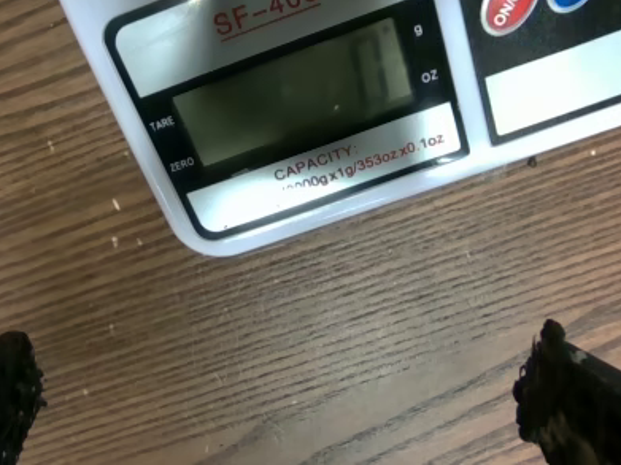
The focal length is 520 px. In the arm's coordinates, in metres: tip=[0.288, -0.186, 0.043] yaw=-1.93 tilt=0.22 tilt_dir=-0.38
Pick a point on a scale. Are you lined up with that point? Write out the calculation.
Scale: pixel (354, 45)
Going straight down, the gripper lands at: (287, 256)
Gap right in the picture ≈ 0.015 m
Gap up in the picture ≈ 0.058 m
Picture right, in the arm's axes = (cos(yaw), sin(yaw)) = (cos(-1.93), sin(-1.93)) = (-0.352, -0.936)
Picture up, in the arm's axes = (-sin(yaw), cos(yaw)) = (0.936, -0.352)
Move = gap right · picture right + gap up · picture up = 0.015 · (-0.352, -0.936) + 0.058 · (0.936, -0.352) = (0.049, -0.034) m
New position = tip + move = (0.288, -0.186) + (0.049, -0.034) = (0.337, -0.220) m
Distance to move = √(0.049² + (-0.034)²) = 0.060 m
Lined up (within 0.02 m)? 0.060 ≥ 0.02, so no
